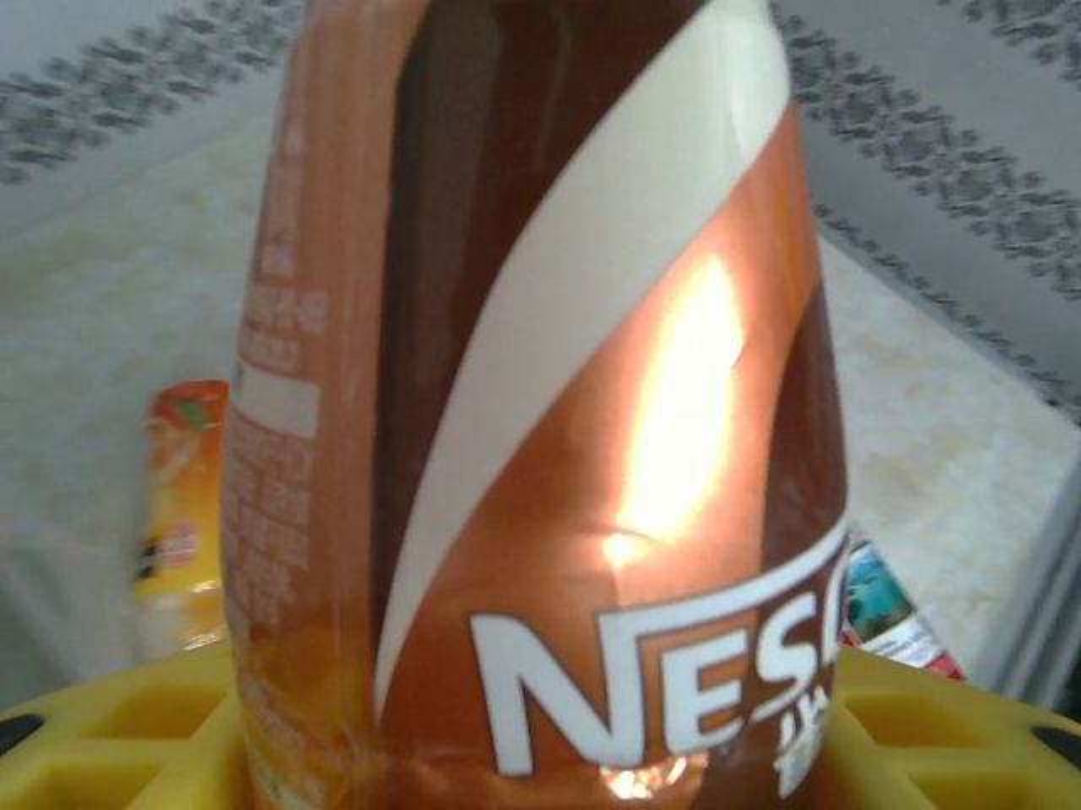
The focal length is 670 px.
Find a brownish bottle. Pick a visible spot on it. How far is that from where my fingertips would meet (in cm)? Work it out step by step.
Where the fingertips would meet: at (534, 652), depth ≈ 9.4 cm
Brownish bottle: at (534, 490), depth ≈ 5.3 cm
Forward = object depth − fingertip depth = 5.3 − 9.4 = -4.1 cm
Right of the fingertips ≈ 0.0 cm
Down from the fingertips ≈ -2.8 cm
Distance = √(forward² + right² + down²) = √((-4.1)² + 0.0² + (-2.8)²) = 5.0 cm
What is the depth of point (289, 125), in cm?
6.4
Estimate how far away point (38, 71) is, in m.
0.426
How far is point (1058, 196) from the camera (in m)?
0.529
